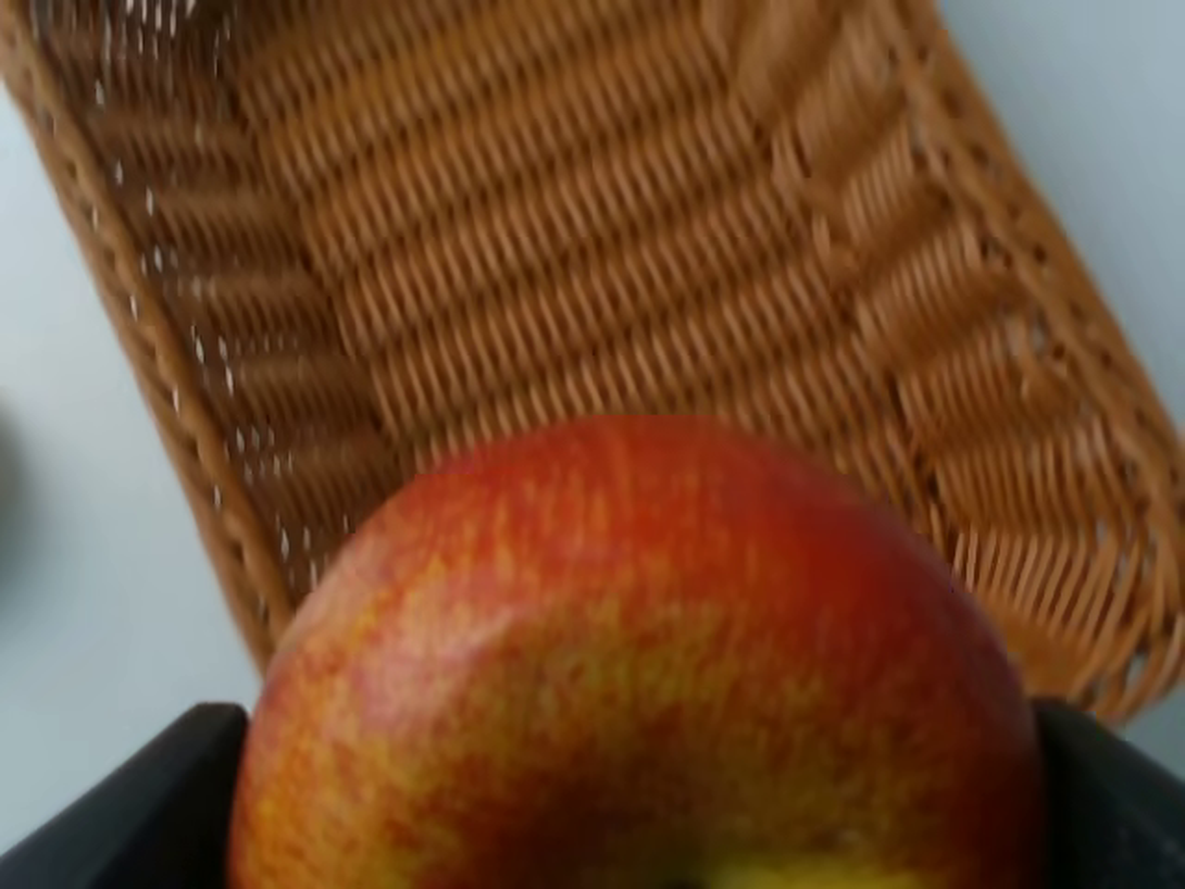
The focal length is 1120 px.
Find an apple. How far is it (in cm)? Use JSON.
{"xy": [639, 669], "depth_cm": 8.4}
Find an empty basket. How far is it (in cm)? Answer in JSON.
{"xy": [558, 243], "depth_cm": 31.0}
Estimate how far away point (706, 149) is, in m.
0.308
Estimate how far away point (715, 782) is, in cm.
8.6
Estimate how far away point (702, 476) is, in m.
0.094
